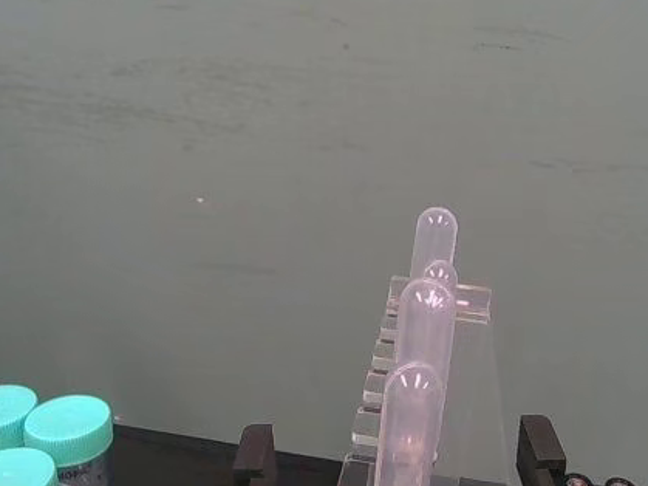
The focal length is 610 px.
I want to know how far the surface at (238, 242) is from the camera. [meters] about 0.794m
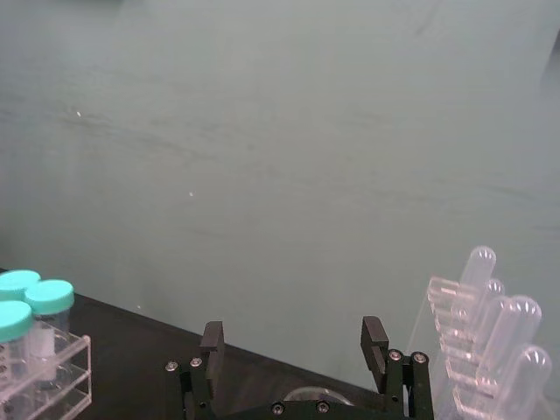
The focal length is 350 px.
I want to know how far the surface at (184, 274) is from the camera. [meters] about 0.875m
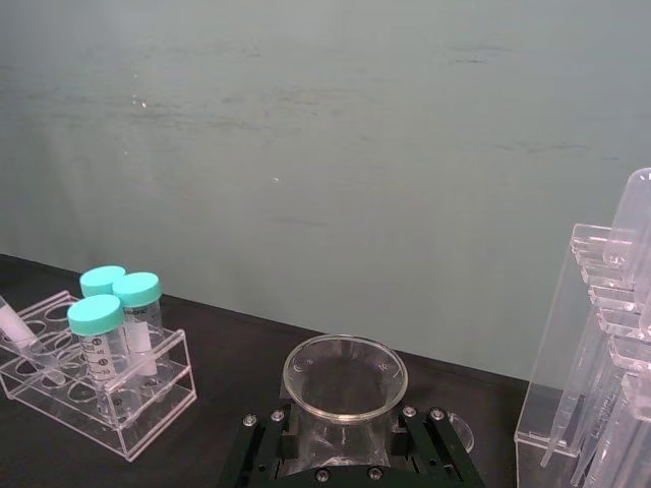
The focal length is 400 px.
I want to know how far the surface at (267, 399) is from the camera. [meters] about 0.367m
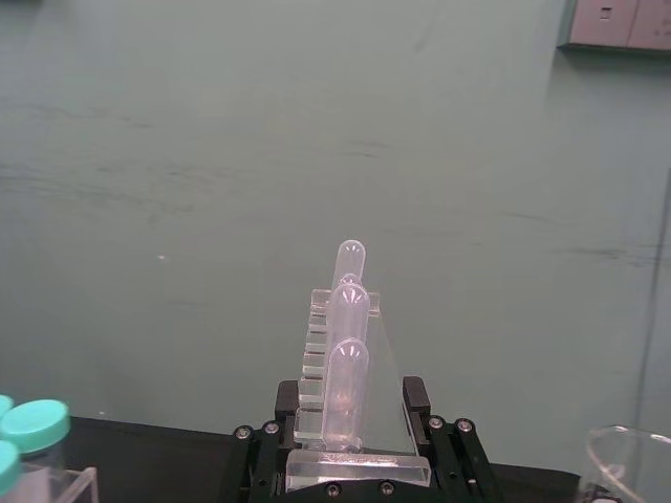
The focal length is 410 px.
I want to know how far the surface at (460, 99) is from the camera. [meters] about 0.653m
